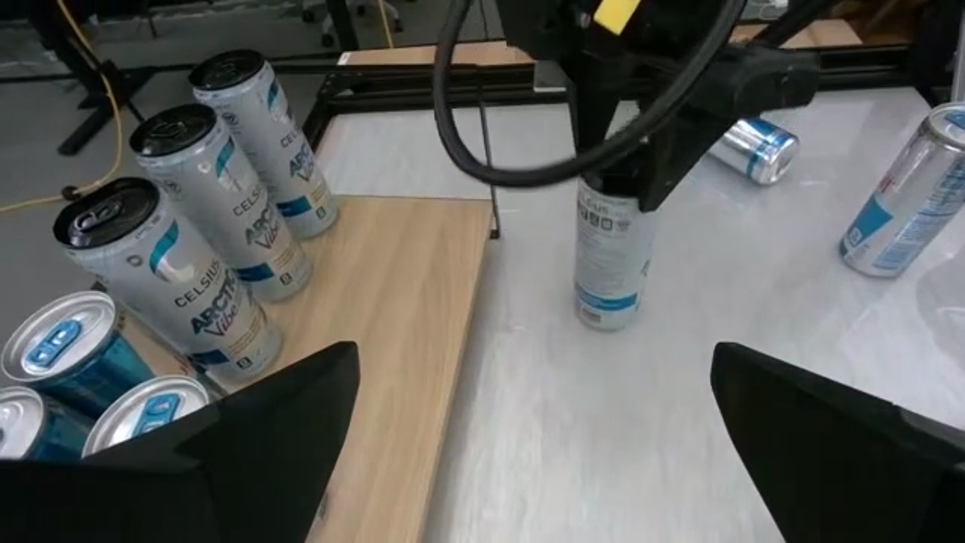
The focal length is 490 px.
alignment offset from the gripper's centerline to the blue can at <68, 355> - 20.7 centimeters to the left, then 5.6 centimeters down
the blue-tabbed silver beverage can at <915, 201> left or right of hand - right
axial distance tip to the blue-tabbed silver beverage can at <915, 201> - 25.7 centimeters
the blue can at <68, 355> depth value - 22.6 centimeters
